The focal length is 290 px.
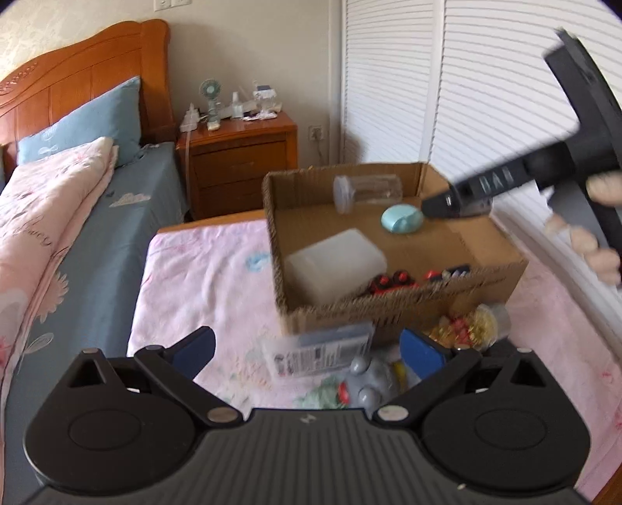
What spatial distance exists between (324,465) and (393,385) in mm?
171

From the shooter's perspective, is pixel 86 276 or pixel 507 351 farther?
pixel 86 276

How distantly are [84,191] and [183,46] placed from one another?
0.839 m

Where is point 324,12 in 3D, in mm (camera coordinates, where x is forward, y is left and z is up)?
(1023, -83, 1213)

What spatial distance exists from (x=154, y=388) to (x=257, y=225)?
348 mm

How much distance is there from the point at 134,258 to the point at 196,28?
112.7 cm

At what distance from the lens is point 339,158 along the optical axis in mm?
1554

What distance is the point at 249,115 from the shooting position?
1.131m

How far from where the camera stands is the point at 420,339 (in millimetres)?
110

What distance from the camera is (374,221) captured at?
0.384 metres

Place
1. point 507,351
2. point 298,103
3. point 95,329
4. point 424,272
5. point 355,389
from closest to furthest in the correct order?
point 355,389 → point 507,351 → point 424,272 → point 95,329 → point 298,103

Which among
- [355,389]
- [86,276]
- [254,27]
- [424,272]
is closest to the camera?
[355,389]

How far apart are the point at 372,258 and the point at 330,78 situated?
1.356m

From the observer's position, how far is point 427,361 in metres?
0.099

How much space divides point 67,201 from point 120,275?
342 millimetres

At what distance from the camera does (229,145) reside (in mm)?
1003

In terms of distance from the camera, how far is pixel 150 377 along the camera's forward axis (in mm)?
72

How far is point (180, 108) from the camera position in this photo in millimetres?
1126

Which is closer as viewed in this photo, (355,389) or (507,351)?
(355,389)

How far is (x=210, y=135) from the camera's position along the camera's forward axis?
97.6 cm

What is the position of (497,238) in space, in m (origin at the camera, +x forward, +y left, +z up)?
(0.273, -0.212, 0.025)

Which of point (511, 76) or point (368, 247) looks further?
point (511, 76)

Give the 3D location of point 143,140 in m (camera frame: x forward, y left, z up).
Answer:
(1.006, 0.693, 0.508)
